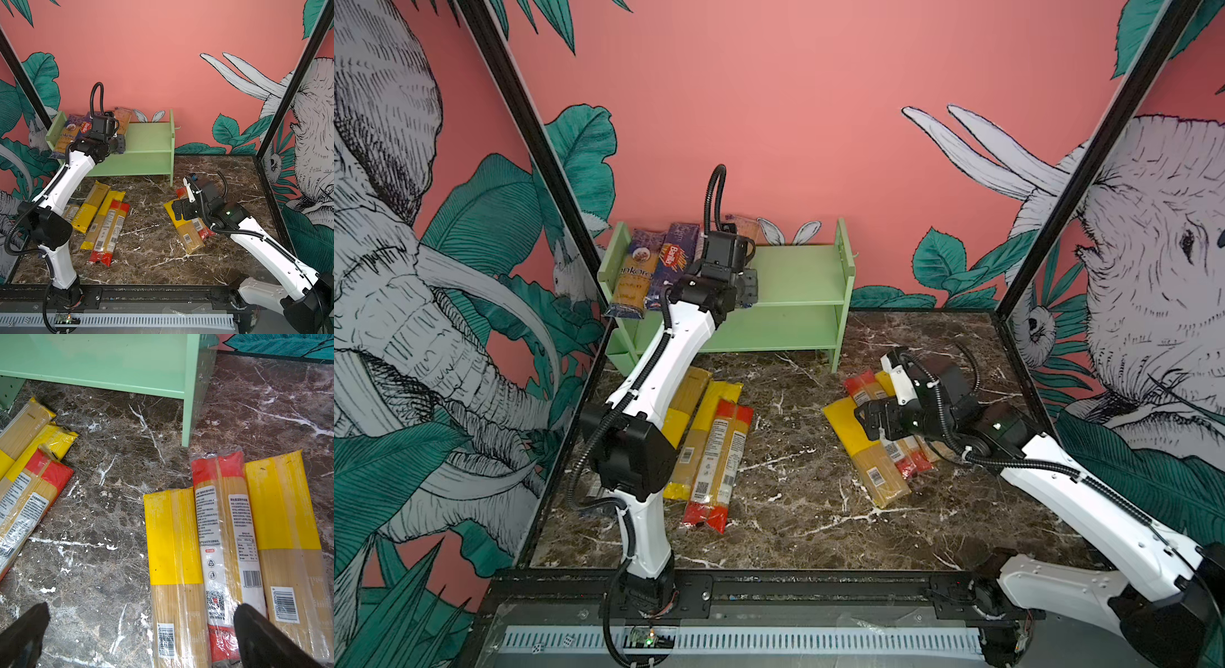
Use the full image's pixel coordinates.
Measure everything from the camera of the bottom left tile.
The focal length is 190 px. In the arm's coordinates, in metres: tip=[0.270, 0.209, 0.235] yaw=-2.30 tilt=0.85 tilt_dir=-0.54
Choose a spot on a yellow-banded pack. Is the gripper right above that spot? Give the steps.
Yellow-banded pack: pixel (173, 542)
Spot straight below the gripper: (165, 593)
Error right in the image ≈ 0.015 m
Error up in the image ≈ 0.069 m
Image right, in the arm's axes = (cos(yaw), sin(yaw)) = (cos(-2.30), sin(-2.30)) = (-0.666, -0.746)
Image up, in the arm's axes = (-sin(yaw), cos(yaw)) = (0.746, -0.666)
Move = error right × image right + error up × image up = 0.015 × (-0.666, -0.746) + 0.069 × (0.746, -0.666) = (0.041, -0.057) m
Goal = tip + move = (0.270, 0.209) + (0.041, -0.057) = (0.311, 0.152) m
Distance to move = √(0.041² + (-0.057)²) = 0.070 m
Lined up (within 0.02 m)? 0.070 ≥ 0.02, so no
